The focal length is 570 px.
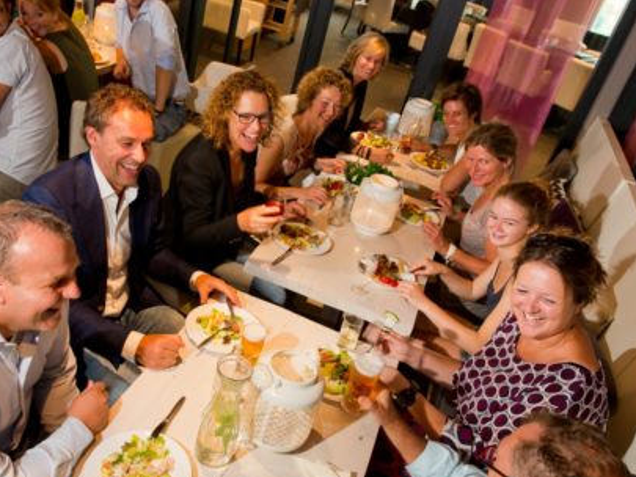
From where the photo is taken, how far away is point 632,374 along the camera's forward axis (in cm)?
215

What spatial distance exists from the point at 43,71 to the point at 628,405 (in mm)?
2817

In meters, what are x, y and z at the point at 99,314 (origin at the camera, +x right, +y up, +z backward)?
(-0.76, -0.26, -1.89)

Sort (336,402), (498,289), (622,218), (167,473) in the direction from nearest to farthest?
(167,473) → (336,402) → (498,289) → (622,218)

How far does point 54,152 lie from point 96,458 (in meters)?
2.02

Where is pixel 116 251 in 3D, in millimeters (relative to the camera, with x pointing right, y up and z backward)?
(-744, -49, -2034)

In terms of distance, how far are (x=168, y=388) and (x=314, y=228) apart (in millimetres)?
1230

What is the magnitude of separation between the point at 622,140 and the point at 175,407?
4385mm

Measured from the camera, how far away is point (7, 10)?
2787 millimetres

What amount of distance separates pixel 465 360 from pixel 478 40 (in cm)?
359

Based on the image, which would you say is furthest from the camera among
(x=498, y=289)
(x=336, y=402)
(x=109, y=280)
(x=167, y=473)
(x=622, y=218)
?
(x=622, y=218)

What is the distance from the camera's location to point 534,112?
4.87m

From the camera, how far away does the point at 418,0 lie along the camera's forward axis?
8.25m

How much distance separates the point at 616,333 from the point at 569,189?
204cm

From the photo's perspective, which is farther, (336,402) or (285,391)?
(336,402)

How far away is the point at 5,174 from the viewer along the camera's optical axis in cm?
261

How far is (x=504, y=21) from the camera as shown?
15.6 feet

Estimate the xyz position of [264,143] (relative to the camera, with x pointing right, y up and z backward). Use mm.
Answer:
(-271, 474, -2822)

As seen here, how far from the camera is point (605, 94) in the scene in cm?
477

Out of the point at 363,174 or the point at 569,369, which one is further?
the point at 363,174

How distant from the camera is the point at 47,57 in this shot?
3.07m

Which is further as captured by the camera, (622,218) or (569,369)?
(622,218)

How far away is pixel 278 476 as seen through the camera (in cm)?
137
